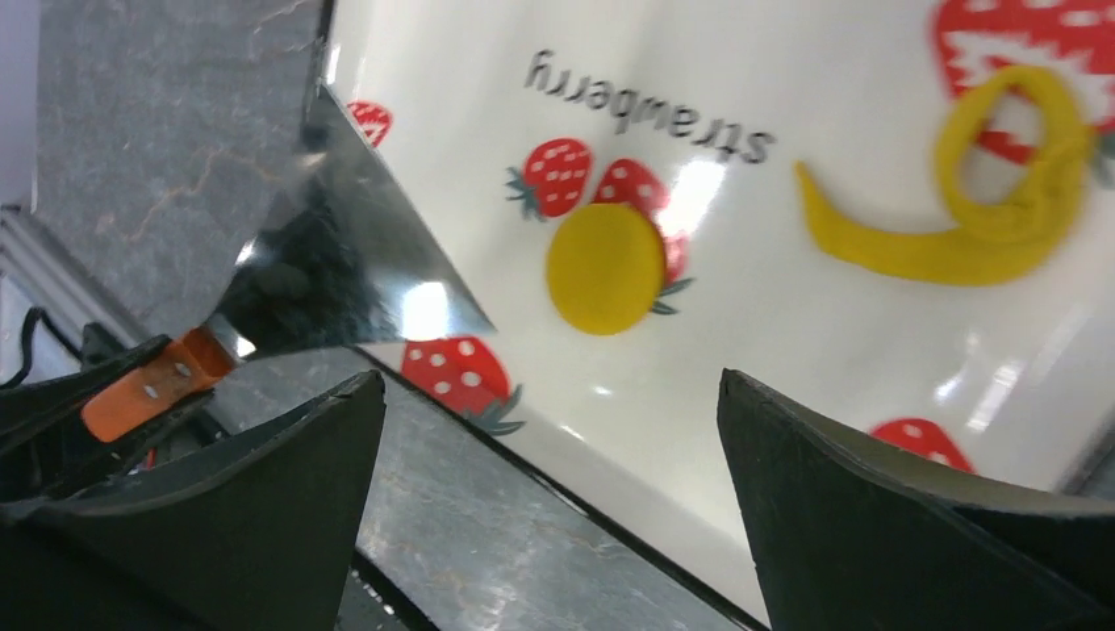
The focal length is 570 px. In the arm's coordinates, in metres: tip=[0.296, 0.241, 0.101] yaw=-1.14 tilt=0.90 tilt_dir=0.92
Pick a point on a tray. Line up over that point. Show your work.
Tray: pixel (434, 79)
Spot straight below the gripper: (667, 336)
Error right in the picture ≈ -0.117 m
Error up in the picture ≈ 0.115 m
Picture right, in the arm's axes = (cos(yaw), sin(yaw)) = (cos(-1.14), sin(-1.14)) = (0.418, -0.909)
Picture up, in the arm's axes = (-sin(yaw), cos(yaw)) = (0.909, 0.418)
Move = error right × picture right + error up × picture up = -0.117 × (0.418, -0.909) + 0.115 × (0.909, 0.418) = (0.056, 0.154) m
Target = tip + move = (0.296, 0.241) + (0.056, 0.154) = (0.352, 0.395) m
Distance to move = √(0.056² + 0.154²) = 0.164 m
Lined up before moving (within 0.02 m)? 0.164 ≥ 0.02, so no
